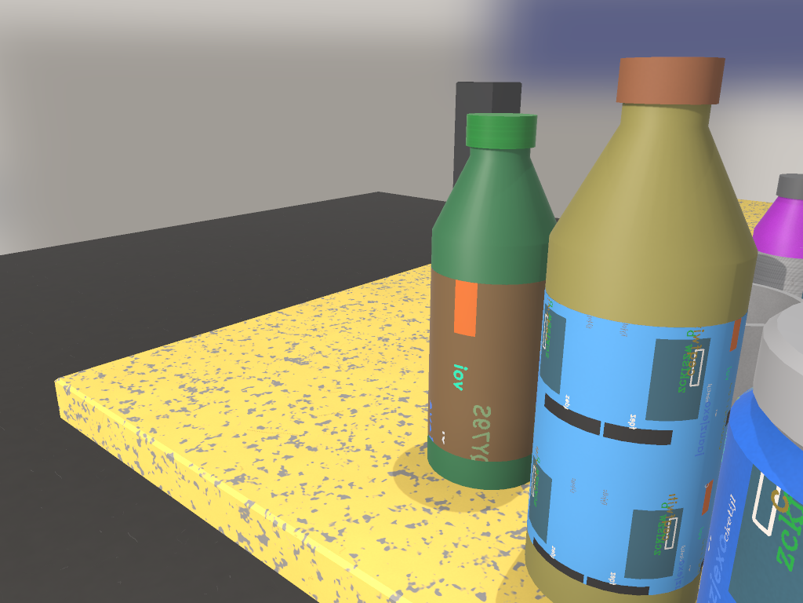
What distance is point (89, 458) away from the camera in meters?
1.92

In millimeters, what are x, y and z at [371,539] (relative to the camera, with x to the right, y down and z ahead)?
(-12, 98, 279)

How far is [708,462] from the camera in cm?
22.0

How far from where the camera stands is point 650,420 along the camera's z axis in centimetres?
20.9

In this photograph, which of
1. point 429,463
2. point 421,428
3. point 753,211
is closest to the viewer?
point 429,463

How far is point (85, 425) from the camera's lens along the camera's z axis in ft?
1.35

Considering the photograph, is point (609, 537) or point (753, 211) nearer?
point (609, 537)

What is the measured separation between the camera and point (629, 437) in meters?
0.21

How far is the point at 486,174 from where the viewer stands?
283 millimetres

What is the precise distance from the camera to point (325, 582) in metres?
0.28

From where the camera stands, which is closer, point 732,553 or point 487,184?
point 732,553

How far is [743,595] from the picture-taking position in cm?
11.9

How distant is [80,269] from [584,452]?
405.7 cm

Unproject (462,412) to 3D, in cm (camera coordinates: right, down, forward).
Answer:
(2.7, 5.0, 30.5)

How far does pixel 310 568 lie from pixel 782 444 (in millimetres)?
214

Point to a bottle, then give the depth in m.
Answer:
(639, 350), 0.203 m

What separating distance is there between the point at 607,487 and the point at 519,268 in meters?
0.10

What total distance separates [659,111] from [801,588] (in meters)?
0.14
